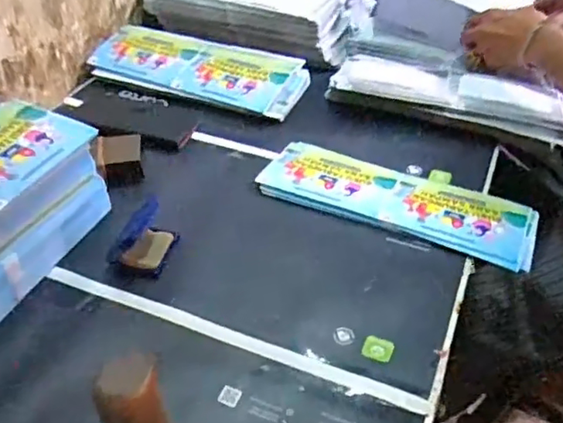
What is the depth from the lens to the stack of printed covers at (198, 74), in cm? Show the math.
Opposite edges: (97, 47), (304, 92)
Actual span parallel to the image plane ~ 33.2 cm
Span in the image = sqrt((304 - 97)**2 + (92 - 47)**2) = 212 px
Focal length ~ 590 px
Depth = focal length * actual span / span in the image = 590 * 33.2 / 212 = 92.4 cm
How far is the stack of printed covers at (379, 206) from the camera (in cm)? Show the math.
Opposite edges: (270, 161), (534, 242)
Actual span parallel to the image plane ~ 33.0 cm
Span in the image = sqrt((534 - 270)**2 + (242 - 161)**2) = 276 px
Depth = focal length * actual span / span in the image = 590 * 33.0 / 276 = 70.5 cm
